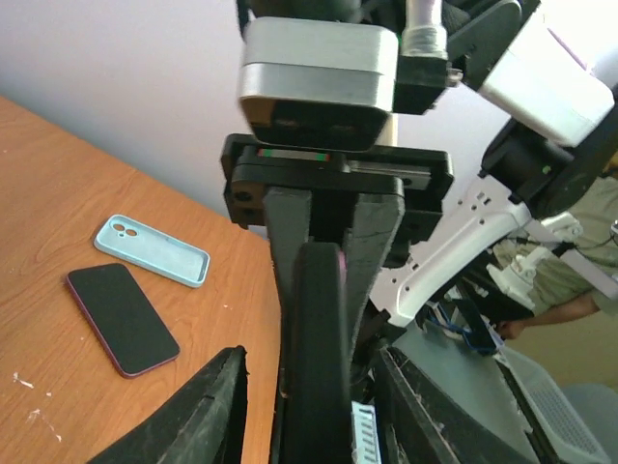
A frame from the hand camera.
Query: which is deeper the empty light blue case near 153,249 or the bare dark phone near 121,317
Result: The empty light blue case.
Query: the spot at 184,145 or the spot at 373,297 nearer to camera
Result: The spot at 373,297.
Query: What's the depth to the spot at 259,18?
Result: Approximately 4.0 inches.
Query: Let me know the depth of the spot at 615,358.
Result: Approximately 100.6 inches.
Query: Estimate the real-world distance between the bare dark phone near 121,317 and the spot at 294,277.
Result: Approximately 15.1 inches.
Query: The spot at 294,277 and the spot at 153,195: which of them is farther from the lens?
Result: The spot at 153,195.
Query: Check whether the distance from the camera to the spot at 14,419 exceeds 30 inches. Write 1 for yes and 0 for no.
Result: 0
